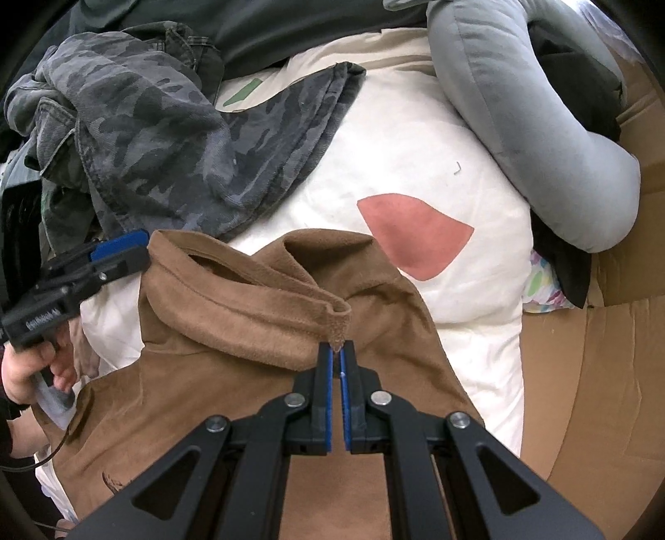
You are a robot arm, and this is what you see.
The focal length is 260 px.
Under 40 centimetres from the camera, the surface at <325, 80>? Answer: yep
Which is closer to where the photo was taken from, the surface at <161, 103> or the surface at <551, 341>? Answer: surface at <161, 103>
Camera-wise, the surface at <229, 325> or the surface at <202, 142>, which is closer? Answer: surface at <229, 325>
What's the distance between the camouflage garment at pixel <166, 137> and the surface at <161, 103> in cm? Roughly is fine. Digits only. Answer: 3
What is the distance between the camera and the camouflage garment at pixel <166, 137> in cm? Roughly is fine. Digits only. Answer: 16
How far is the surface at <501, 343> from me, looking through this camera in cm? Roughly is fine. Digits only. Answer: 18
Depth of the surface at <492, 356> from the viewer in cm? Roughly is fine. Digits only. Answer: 17
